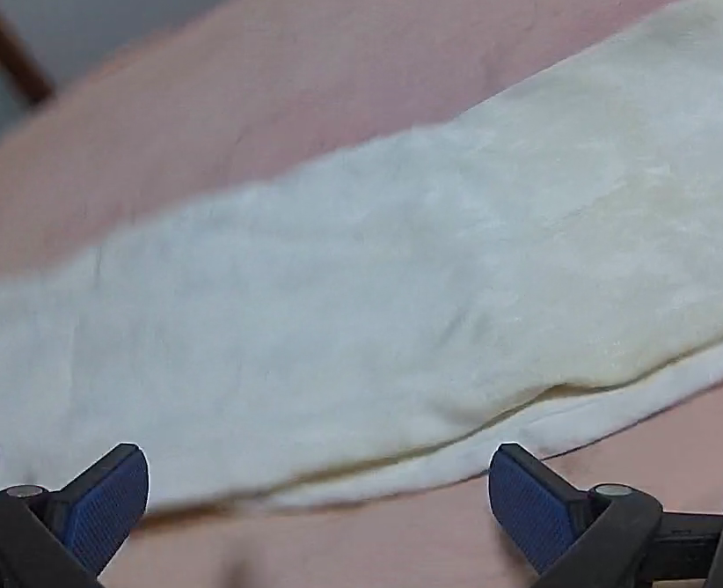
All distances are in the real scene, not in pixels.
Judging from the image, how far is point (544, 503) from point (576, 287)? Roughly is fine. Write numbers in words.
eleven centimetres

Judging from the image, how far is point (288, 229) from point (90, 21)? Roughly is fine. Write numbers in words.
one hundred sixty-nine centimetres

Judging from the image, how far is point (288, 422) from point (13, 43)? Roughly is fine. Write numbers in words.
one hundred ninety-four centimetres

